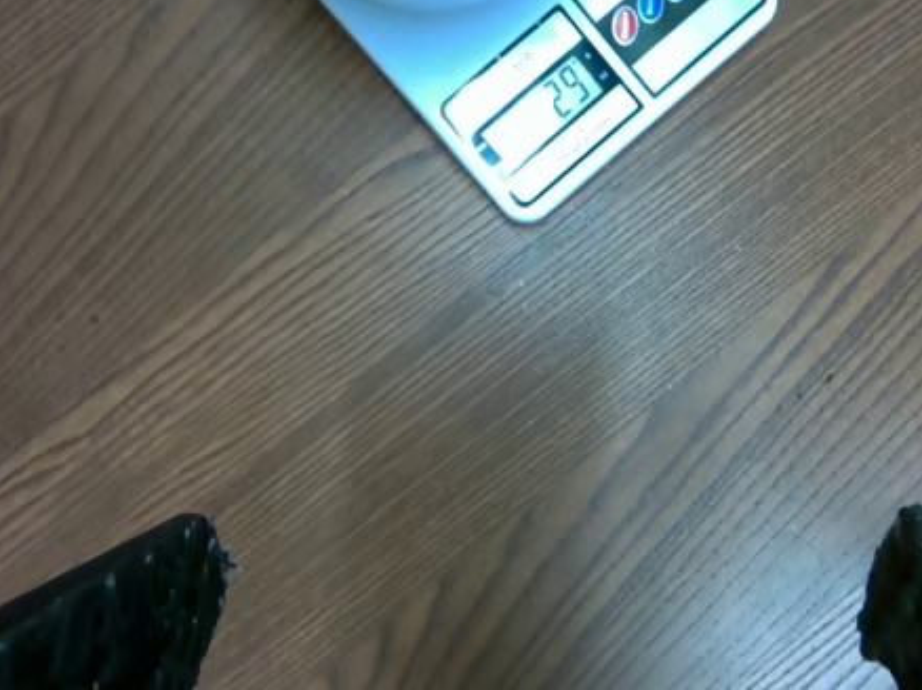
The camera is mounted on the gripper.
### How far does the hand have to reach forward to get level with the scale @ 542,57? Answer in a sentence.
The approach-axis offset between the TCP and the scale @ 542,57 is 23.3 cm.

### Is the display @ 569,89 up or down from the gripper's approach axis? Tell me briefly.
Move the gripper up.

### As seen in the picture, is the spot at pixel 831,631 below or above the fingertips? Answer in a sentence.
The spot at pixel 831,631 appears below the fingertips in the picture.

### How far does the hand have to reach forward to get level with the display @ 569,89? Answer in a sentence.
The approach-axis offset between the TCP and the display @ 569,89 is 23.0 cm.

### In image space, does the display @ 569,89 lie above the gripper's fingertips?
Yes.

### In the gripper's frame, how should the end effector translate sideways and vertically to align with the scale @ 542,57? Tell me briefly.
Shift 0.6 cm left and 4.2 cm up.

